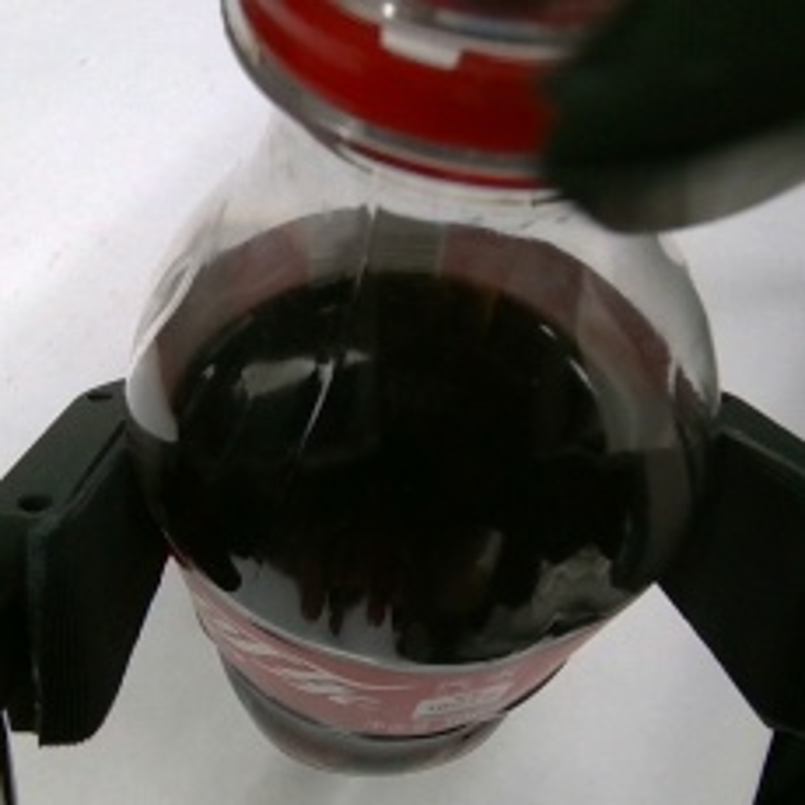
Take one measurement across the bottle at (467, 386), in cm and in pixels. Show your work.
True span ≈ 6.6 cm
Opposite edges: (127, 386), (715, 386)
Apparent span = 715 − 127 = 588 px
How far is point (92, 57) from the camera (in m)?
0.333
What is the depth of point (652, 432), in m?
0.076
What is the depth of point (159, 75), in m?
0.329
